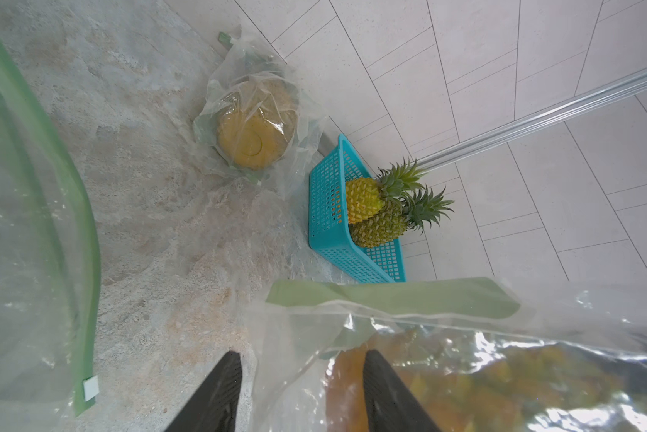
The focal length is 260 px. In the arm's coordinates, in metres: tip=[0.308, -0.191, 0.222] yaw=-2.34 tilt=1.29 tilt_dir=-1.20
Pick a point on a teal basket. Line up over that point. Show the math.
Teal basket: pixel (375, 265)
Going straight down, the gripper lands at: (79, 378)
Offset right in the picture ≈ 0.373 m
Offset up in the picture ≈ 0.186 m
Picture right, in the arm's axes = (cos(yaw), sin(yaw)) = (cos(-2.34), sin(-2.34)) = (-0.696, -0.718)
Picture up, in the arm's axes = (-sin(yaw), cos(yaw)) = (0.718, -0.696)
Move = offset right × picture right + offset up × picture up = 0.373 × (-0.696, -0.718) + 0.186 × (0.718, -0.696) = (-0.126, -0.397) m
New position = tip + move = (0.308, -0.191) + (-0.126, -0.397) = (0.182, -0.588) m
Length of the move = √((-0.126)² + (-0.397)²) = 0.417 m
Already lined up (within 0.02 m)? 0.417 ≥ 0.02, so no
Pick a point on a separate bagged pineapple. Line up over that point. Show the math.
Separate bagged pineapple: pixel (259, 120)
Going straight down, the gripper lands at: (79, 378)
Offset right in the picture ≈ 0.046 m
Offset up in the picture ≈ 0.250 m
Picture right, in the arm's axes = (cos(yaw), sin(yaw)) = (cos(-2.34), sin(-2.34)) = (-0.696, -0.718)
Picture up, in the arm's axes = (-sin(yaw), cos(yaw)) = (0.718, -0.696)
Move = offset right × picture right + offset up × picture up = 0.046 × (-0.696, -0.718) + 0.250 × (0.718, -0.696) = (0.147, -0.207) m
New position = tip + move = (0.308, -0.191) + (0.147, -0.207) = (0.455, -0.398) m
Length of the move = √(0.147² + (-0.207)²) = 0.254 m
Already lined up (within 0.02 m)? 0.254 ≥ 0.02, so no
